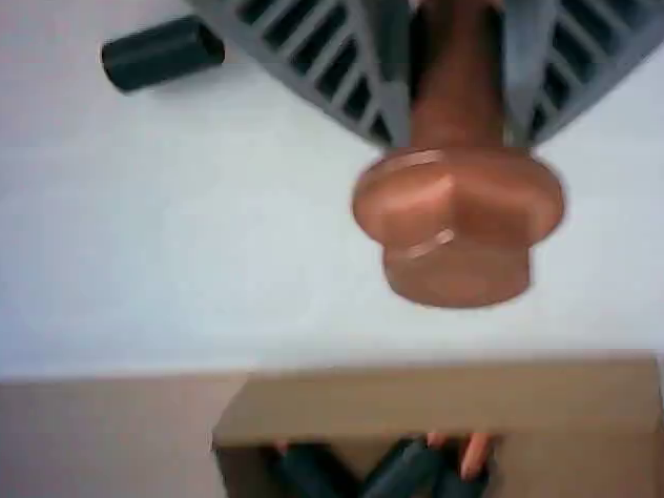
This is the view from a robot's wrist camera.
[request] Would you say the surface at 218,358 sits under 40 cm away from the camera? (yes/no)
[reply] Yes
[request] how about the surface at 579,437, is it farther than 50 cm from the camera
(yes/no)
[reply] No
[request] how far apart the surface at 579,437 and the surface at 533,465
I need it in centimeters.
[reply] Roughly 3.5 cm
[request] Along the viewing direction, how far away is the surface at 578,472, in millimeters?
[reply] Roughly 290 mm
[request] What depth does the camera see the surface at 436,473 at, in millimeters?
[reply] Roughly 275 mm
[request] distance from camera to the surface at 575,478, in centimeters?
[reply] Roughly 28.8 cm
